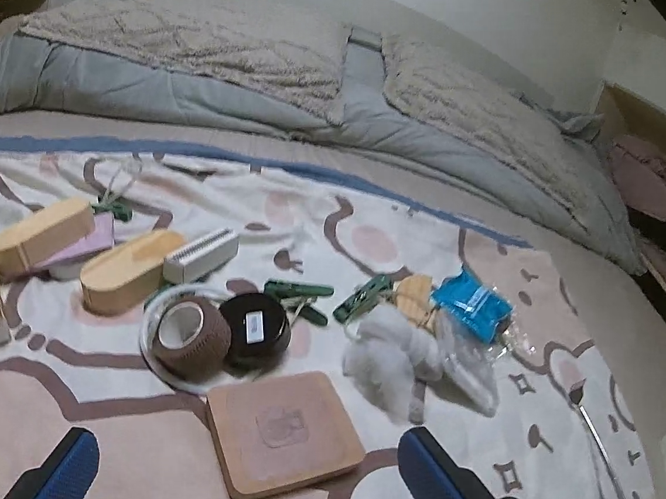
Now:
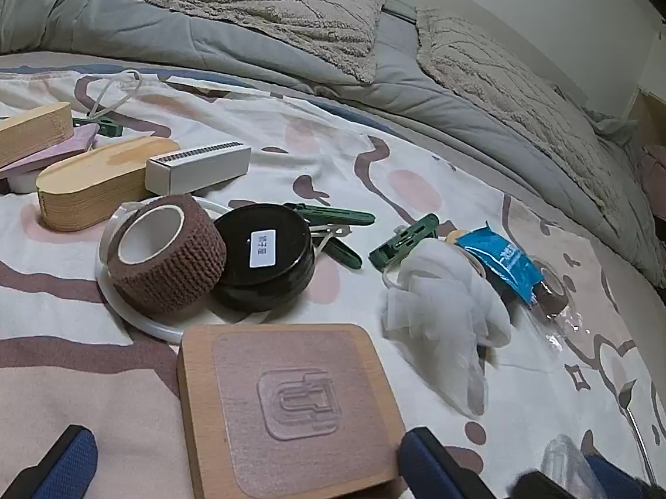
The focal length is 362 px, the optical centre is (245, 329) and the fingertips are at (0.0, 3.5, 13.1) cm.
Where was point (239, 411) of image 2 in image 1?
[247, 434]
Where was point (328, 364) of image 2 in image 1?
[301, 400]
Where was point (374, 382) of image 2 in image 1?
[332, 408]
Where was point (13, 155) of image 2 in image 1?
[51, 250]
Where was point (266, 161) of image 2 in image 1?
[251, 240]
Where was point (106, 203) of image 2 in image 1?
[135, 290]
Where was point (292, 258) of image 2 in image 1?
[275, 334]
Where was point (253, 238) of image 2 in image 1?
[248, 319]
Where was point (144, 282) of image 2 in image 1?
[182, 360]
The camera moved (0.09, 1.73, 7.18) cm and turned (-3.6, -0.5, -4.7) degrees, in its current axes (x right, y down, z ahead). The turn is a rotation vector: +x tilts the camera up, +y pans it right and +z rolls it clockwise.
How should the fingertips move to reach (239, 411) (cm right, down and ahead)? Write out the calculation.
In image 1: (247, 434)
Lens distortion: small
Without the rotation = (247, 434) rotated by (3.6, 0.5, 4.7) degrees = (243, 410)
Shift in x = 243 - 239 = 4 px, too small to triangulate
Depth ≈ 10.3 cm
Right of the camera = (x - centre x) × depth / focal length = (239 - 245) × 10.3 / 362 = -0.2 cm
Down from the camera = (y - centre y) × depth / focal length = (411 - 329) × 10.3 / 362 = 2.3 cm
From the fingertips = (right, down, depth) - fingertips = (-0.2, 2.3, 10.3) - (0.0, 3.5, 13.1) = (-0.2, -1.2, -2.8) cm
If I closed now, would that point be between the fingertips? maybe
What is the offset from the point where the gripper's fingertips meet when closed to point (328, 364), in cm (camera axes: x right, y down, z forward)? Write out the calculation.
In image 1: (301, 400)
Lens distortion: small
Without the rotation = (301, 400) rotated by (3.6, 0.5, 4.7) degrees = (299, 381)
Shift in x = 299 - 328 = -29 px
Pixels from centre = 299 - 245 = 54 px
Depth = (focal length × move right - pixels from centre × move ahead) / shift = (362 × 0.09 - 54 × 7.18) / (-29) = (32.58 - 387.72) / (-29) = -355.14 / (-29) = 12.2 cm
Right of the camera = (x - centre x) × depth / focal length = (328 - 245) × 12.2 / 362 = 2.8 cm
Down from the camera = (y - centre y) × depth / focal length = (364 - 329) × 12.2 / 362 = 1.2 cm
From the fingertips = (right, down, depth) - fingertips = (2.8, 1.2, 12.2) - (0.0, 3.5, 13.1) = (2.8, -2.3, -0.9) cm
If I closed now, would that point be between the fingertips? no
